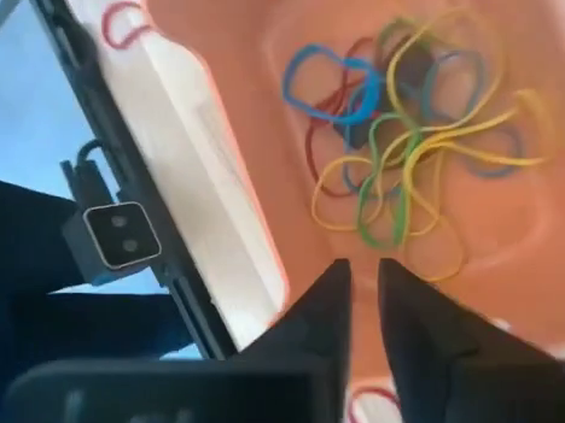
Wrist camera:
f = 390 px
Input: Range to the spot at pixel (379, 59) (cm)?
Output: 20.2 centimetres
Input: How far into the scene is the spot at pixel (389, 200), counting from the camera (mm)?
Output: 210 millimetres
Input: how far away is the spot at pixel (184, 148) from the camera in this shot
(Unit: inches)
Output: 11.0 inches
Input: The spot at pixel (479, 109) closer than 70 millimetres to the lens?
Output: No
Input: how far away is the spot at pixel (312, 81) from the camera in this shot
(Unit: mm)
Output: 222 millimetres
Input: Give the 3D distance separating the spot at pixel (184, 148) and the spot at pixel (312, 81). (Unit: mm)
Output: 106 millimetres
